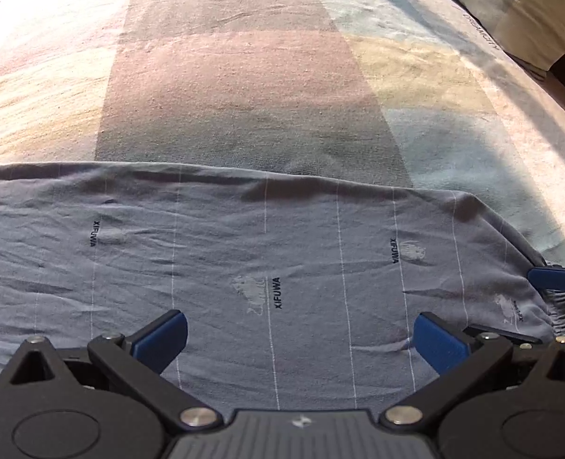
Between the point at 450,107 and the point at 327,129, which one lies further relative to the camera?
the point at 450,107

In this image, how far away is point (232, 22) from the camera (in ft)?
1.08

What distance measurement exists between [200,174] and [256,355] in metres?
0.12

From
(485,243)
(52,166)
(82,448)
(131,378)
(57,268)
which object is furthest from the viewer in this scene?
(485,243)

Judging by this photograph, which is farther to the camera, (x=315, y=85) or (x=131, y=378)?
(x=315, y=85)

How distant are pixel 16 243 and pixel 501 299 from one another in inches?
13.96

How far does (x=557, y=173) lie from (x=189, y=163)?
0.40 m

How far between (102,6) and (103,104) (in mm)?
202

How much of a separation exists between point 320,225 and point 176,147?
4.63 inches

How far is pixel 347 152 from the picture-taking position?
266mm

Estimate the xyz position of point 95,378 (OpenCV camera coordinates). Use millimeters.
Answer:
(-53, 41, 81)

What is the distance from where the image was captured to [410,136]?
0.29 meters

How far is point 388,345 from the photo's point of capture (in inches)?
7.75

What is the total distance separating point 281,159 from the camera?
250 mm

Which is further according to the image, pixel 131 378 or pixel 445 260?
pixel 445 260

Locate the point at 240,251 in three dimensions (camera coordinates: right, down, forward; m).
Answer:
(-0.026, 0.013, 0.212)

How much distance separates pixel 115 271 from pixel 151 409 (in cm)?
14.8

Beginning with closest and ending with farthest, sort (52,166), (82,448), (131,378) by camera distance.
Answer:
1. (82,448)
2. (131,378)
3. (52,166)

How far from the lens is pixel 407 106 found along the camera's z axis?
307 mm

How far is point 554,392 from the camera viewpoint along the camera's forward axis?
0.171 feet

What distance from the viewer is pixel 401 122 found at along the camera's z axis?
294 millimetres

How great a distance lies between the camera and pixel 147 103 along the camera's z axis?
0.26 m

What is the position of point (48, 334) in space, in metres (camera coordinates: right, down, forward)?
(-0.141, 0.062, 0.169)
